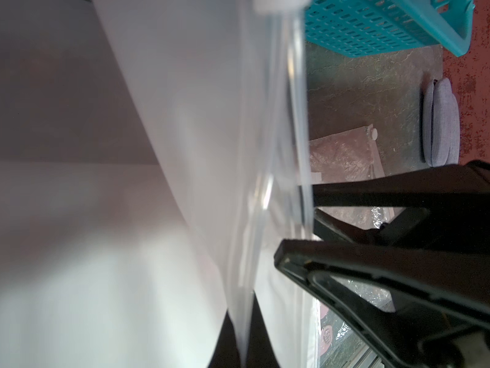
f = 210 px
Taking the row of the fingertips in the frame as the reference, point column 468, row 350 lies below it.
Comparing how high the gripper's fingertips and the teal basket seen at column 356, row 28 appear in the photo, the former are lower.
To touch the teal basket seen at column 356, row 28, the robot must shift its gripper 10 cm right, 12 cm up and 16 cm forward.
